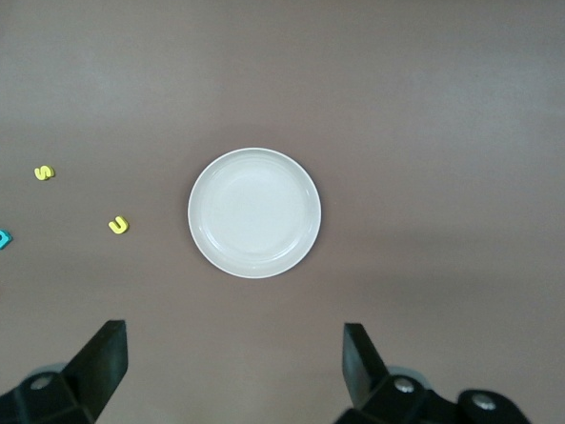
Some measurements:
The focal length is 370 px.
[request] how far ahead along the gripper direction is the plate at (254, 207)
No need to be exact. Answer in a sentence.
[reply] For the fingertips to be even with the plate at (254, 207), the arm must advance 408 mm.
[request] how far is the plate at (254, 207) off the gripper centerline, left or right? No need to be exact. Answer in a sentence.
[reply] Taken left-right from the claw, the plate at (254, 207) is located 3 mm right.
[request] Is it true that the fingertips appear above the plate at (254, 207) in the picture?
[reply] No.
